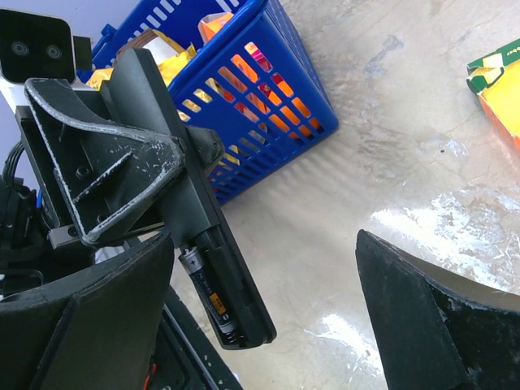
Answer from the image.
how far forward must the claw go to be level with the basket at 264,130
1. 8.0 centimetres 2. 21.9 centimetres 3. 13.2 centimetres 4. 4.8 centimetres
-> 2. 21.9 centimetres
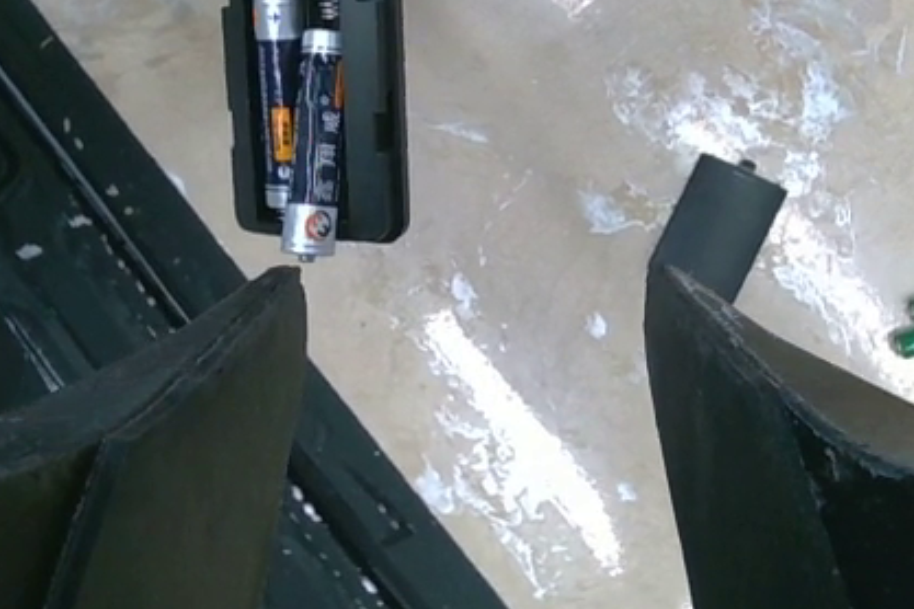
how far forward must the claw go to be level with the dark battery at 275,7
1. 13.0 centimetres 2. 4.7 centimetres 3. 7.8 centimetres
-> 2. 4.7 centimetres
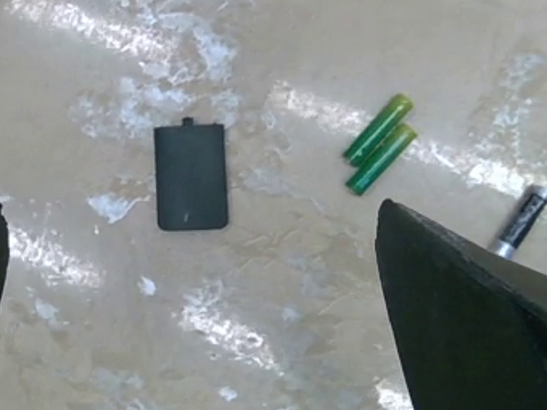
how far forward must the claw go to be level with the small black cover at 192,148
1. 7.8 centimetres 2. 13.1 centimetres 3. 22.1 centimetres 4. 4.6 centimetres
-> 2. 13.1 centimetres
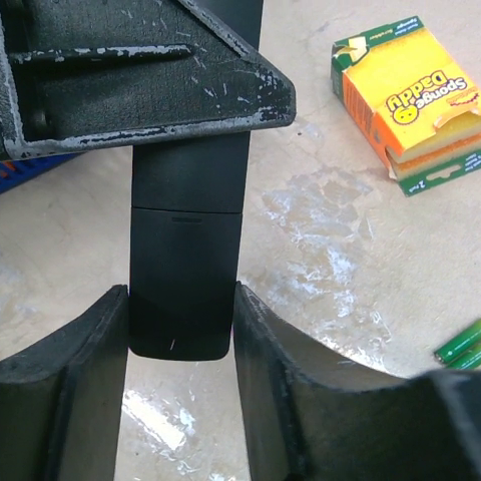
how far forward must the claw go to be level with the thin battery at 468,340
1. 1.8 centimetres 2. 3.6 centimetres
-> 2. 3.6 centimetres
